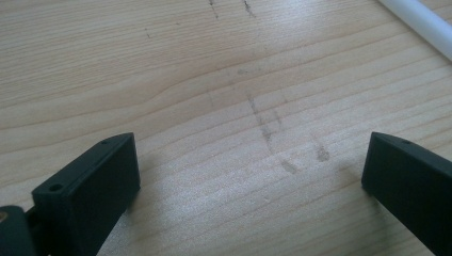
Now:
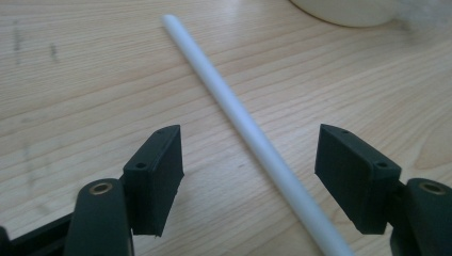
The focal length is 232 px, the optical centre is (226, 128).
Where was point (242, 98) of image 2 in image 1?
out of view
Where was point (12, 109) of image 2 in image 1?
[225, 60]
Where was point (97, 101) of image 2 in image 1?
[310, 56]
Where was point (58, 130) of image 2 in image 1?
[278, 84]
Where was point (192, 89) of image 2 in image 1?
[412, 48]
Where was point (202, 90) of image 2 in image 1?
[424, 49]
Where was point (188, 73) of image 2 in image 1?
[400, 31]
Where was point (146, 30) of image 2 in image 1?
out of view
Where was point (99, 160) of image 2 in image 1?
[333, 119]
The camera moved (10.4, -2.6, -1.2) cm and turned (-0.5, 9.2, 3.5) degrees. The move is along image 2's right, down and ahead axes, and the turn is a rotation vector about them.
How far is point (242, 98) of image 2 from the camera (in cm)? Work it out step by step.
Match in image 1: out of view, so can't triangulate
Estimated depth ≈ 16.2 cm
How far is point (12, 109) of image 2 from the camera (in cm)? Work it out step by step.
Match in image 1: (225, 60)
Lens distortion: small
Corrected for the turn = (225, 60) rotated by (0.5, -9.2, -3.5) degrees = (183, 58)
Parallax in x = 183 - 12 = 171 px
Pixels from centre = 183 - 226 = -43 px
Depth = (focal length * move right - pixels from centre * move ahead) / parallax = (232 * 10.4 - (-43) * (-1.2)) / 171 = (2412.8 - 51.6) / 171 = 2361.2 / 171 = 13.8 cm
